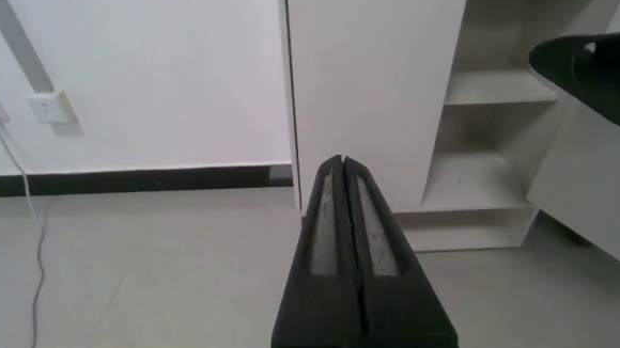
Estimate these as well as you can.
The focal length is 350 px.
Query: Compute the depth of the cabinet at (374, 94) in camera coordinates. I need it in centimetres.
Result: 51.0 centimetres.
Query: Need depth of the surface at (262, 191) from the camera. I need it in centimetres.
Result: 87.1 centimetres.
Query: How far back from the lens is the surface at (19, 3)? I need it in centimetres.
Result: 64.9 centimetres.
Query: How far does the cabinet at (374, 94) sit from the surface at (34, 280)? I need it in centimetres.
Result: 77.8 centimetres.
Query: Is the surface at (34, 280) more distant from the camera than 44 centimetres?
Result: Yes.
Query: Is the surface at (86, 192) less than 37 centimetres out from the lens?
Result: No.
